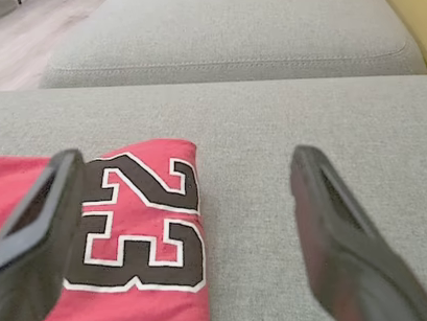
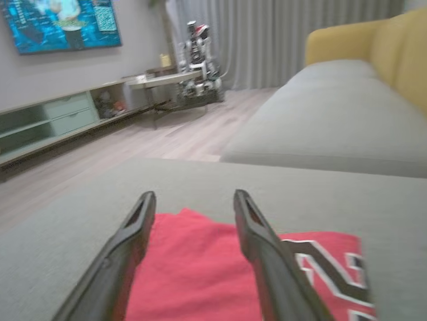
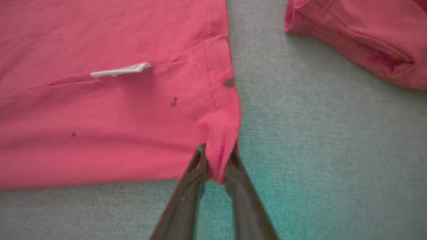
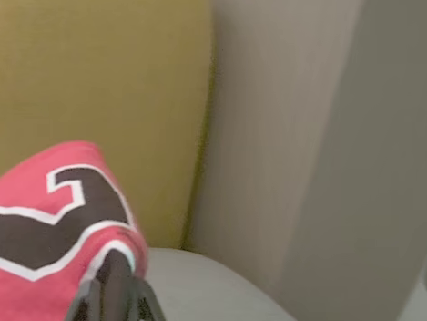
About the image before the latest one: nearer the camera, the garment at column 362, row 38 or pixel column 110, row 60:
the garment at column 362, row 38
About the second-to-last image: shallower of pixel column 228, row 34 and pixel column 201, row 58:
pixel column 201, row 58
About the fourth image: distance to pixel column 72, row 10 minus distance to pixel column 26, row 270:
35.2 cm
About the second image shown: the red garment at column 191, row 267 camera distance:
19.3 cm
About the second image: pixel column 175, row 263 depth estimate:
20.0 cm
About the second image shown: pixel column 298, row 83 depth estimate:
136.9 cm
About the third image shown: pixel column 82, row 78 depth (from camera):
13.2 cm
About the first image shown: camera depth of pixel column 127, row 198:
28.1 cm
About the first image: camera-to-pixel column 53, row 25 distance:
212.4 cm
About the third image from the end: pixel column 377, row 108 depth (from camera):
72.6 cm
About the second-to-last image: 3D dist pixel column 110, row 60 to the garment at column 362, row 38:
18.8 cm
